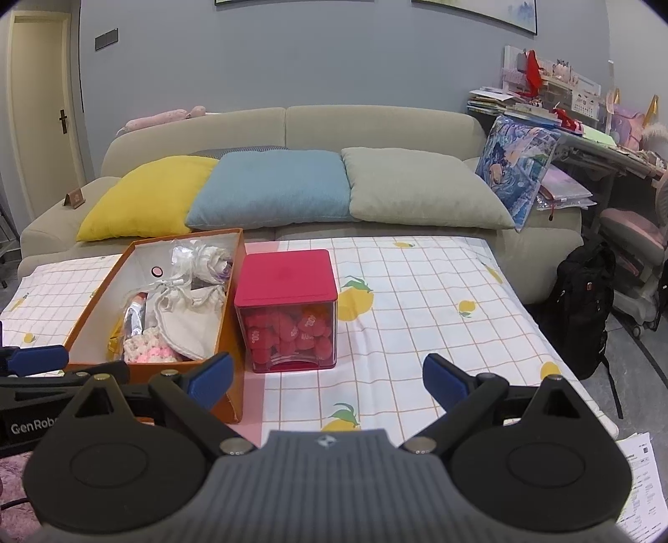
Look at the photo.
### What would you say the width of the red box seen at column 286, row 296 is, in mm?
116 millimetres.

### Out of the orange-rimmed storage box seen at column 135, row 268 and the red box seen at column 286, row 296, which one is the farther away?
The orange-rimmed storage box.

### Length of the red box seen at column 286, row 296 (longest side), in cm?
16.2 centimetres.

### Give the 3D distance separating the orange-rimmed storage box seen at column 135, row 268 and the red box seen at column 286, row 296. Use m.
0.336 metres.

